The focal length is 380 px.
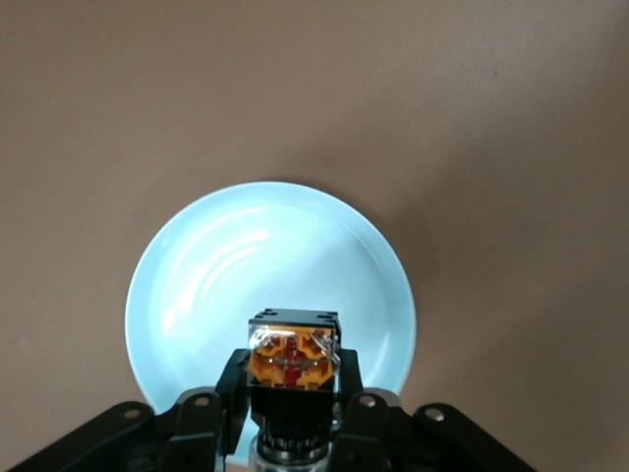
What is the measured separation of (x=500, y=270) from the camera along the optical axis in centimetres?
26.3

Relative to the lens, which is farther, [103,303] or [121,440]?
[103,303]

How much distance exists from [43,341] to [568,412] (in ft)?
1.232

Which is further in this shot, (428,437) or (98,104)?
(98,104)

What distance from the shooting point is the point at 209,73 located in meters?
0.252

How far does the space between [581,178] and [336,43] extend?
190 mm

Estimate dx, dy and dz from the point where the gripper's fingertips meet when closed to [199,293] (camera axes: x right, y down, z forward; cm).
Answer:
(-6.9, -2.7, 9.1)

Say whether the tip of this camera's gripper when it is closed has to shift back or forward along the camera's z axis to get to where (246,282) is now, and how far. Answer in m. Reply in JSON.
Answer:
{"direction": "forward", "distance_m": 0.091}

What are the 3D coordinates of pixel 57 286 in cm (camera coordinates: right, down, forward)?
(-18.0, 3.2, 26.2)

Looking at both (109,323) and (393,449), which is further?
(109,323)

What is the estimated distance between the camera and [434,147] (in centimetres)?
25.7

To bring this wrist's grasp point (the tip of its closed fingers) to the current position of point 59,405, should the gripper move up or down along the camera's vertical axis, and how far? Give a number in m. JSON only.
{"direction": "down", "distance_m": 0.055}

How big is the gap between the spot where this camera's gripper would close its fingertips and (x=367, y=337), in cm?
10.4

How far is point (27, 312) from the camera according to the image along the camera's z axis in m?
0.263

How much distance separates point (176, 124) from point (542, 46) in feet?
0.821

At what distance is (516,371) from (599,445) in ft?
0.272

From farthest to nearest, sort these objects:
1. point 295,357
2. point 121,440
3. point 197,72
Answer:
1. point 197,72
2. point 295,357
3. point 121,440

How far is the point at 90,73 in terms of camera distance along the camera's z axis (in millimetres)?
252

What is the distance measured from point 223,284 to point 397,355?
0.125m

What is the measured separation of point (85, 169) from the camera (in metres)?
0.256

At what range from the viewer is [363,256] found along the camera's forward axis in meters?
0.252

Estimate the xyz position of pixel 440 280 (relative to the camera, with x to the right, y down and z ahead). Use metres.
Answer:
(0.085, 0.028, 0.263)

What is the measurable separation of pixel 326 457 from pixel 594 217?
24.2cm

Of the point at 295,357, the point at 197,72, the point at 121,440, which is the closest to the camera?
the point at 121,440

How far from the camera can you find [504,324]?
266mm

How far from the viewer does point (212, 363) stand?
0.258m

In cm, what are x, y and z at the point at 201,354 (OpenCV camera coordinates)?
(-7.8, 7.7, 25.8)
